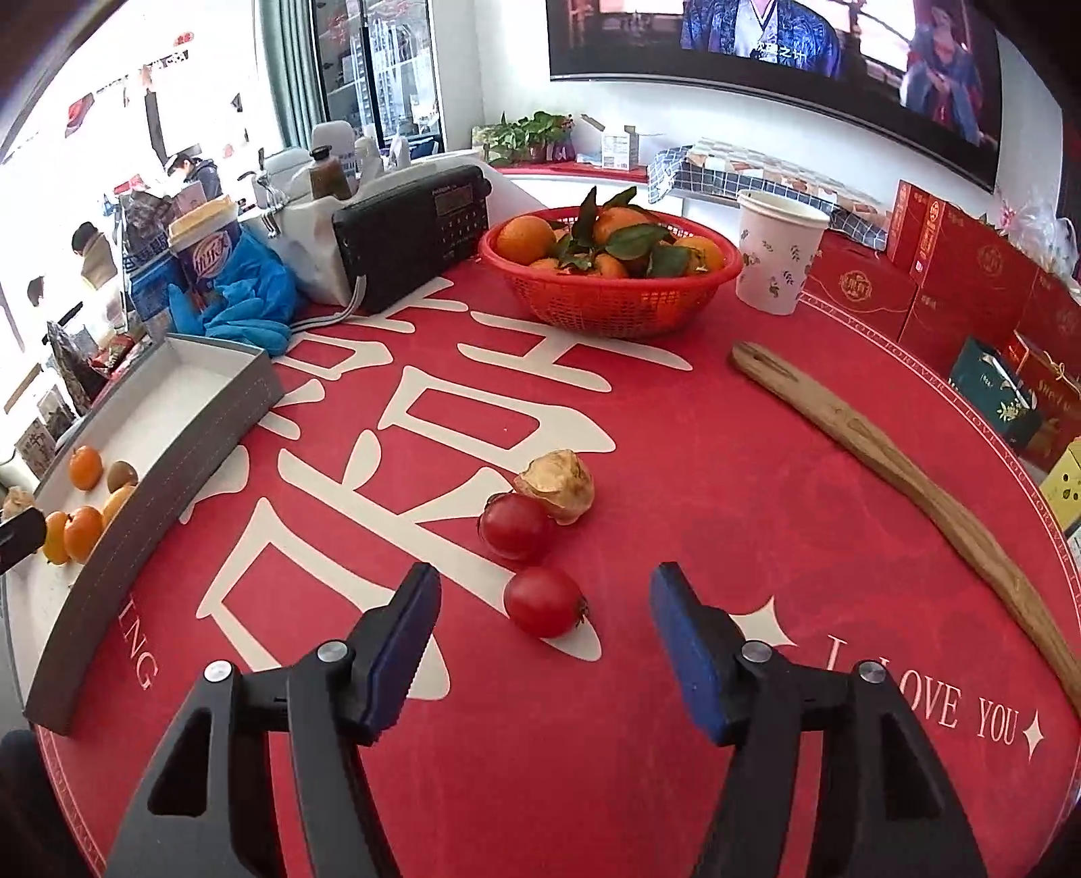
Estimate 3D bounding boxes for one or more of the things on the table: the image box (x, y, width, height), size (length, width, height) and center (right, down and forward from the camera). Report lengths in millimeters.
- red cherry tomato: [503, 567, 85, 72], [22, 20, 21], [1, 53, 123] mm
- red cherry tomato: [478, 493, 77, 68], [23, 20, 20], [-8, 34, 144] mm
- brown dried fruit: [513, 450, 82, 75], [24, 22, 24], [7, 21, 153] mm

